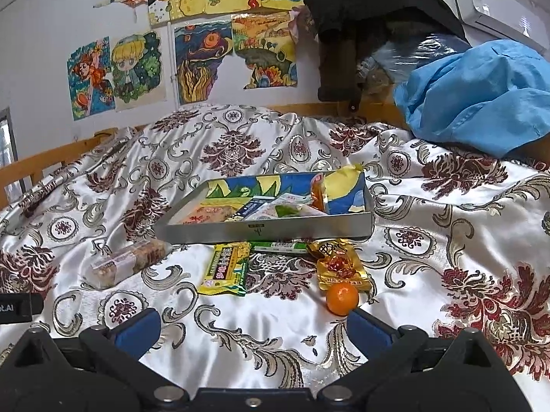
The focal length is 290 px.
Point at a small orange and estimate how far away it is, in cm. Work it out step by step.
Position in the image: (342, 298)
Opposite edges: (325, 300), (359, 297)
Span in the image = √((359 - 325)² + (300 - 297)²) = 34 px
True span ≈ 3.5 cm
Depth = focal length · true span / span in the image = 290 · 3.5 / 34 = 29.9 cm
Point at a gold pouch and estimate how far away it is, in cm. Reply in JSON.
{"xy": [341, 265], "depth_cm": 33.4}
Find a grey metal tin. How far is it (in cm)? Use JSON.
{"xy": [265, 231], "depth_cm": 42.3}
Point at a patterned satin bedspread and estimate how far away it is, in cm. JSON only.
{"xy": [443, 245], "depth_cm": 31.7}
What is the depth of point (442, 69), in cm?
49.7
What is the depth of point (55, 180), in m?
0.613
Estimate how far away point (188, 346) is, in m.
0.255
